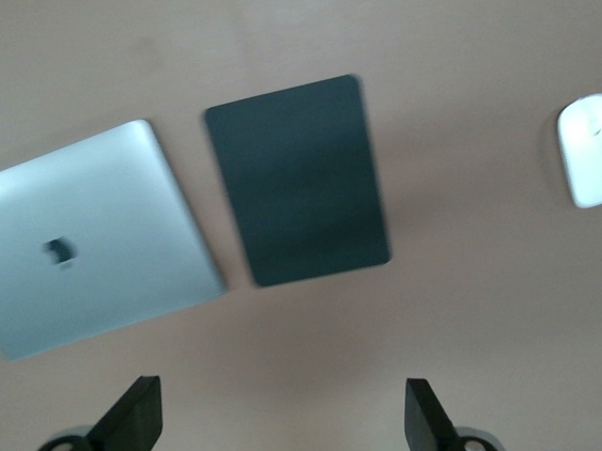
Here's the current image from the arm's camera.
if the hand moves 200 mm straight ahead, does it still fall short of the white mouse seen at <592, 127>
Yes.
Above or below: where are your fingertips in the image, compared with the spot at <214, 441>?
Above.
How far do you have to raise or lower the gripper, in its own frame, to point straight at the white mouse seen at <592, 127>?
Up 14.2 cm.
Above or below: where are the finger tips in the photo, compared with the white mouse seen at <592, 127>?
Below.
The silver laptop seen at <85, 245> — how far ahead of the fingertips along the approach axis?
29.6 cm.
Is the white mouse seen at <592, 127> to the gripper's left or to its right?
Right.
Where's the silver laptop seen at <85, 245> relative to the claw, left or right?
Left.
